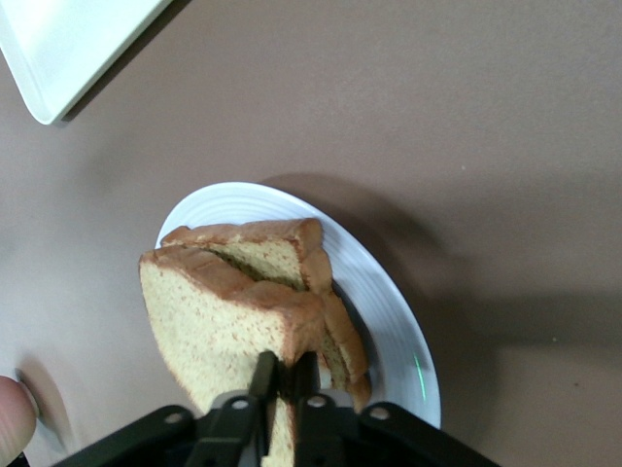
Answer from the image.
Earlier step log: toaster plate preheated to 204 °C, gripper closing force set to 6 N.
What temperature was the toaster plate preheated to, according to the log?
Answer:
204 °C
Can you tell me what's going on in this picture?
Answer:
A dark gripper is at a slice of bread over a round white plate holding more bread, with a white tray-like object in the corner of a plain surface.
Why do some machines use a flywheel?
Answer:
A flywheel stores rotational energy and helps keep the machine's speed steady.
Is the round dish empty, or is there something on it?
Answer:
It has slices of bread on it.
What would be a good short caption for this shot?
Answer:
Gripper reaching for sliced bread
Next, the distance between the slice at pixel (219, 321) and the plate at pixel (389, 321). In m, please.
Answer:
0.080m
